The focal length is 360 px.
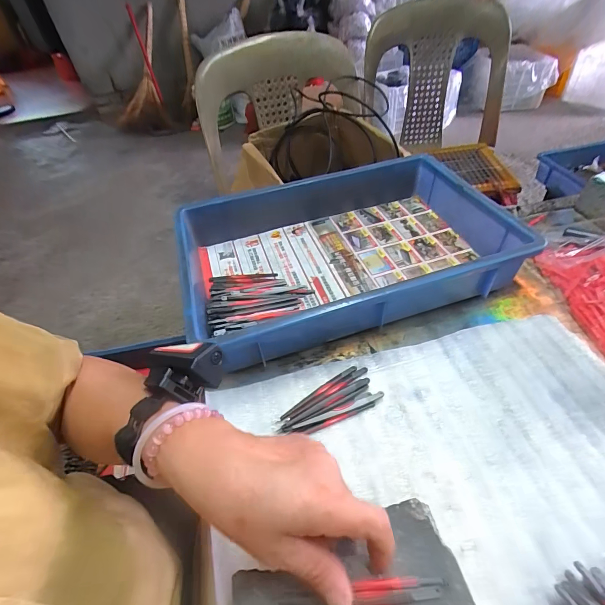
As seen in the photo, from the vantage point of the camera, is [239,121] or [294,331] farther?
[239,121]

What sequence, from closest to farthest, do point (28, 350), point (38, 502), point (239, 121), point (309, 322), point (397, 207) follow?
point (38, 502) < point (28, 350) < point (309, 322) < point (397, 207) < point (239, 121)

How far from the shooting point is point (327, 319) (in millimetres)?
395

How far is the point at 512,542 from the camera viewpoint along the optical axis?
0.951 ft

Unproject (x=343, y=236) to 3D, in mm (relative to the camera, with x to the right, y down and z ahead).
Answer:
(69, -110, 591)

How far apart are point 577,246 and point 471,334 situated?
23.3cm

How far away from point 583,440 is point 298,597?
0.975ft

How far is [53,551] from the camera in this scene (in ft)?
0.66

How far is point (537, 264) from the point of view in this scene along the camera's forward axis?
0.52 metres

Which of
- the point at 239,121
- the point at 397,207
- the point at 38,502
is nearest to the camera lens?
the point at 38,502

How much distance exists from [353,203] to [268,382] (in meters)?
0.38

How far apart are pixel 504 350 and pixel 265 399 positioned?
27.9 cm

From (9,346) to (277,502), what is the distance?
8.40 inches

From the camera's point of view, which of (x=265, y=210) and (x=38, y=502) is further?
(x=265, y=210)

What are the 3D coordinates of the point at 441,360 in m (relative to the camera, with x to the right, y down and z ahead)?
(0.160, 0.067, 0.413)

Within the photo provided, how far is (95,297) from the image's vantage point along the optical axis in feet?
4.74

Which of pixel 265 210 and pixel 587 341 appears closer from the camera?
pixel 587 341

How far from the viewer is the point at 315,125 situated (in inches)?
32.27

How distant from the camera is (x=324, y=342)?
1.442ft

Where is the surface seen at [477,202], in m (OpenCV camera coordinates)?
(0.256, -0.147, 0.524)

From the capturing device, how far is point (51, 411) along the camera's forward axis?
10.98 inches

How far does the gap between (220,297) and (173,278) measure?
3.231 feet

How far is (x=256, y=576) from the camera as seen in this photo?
247 millimetres
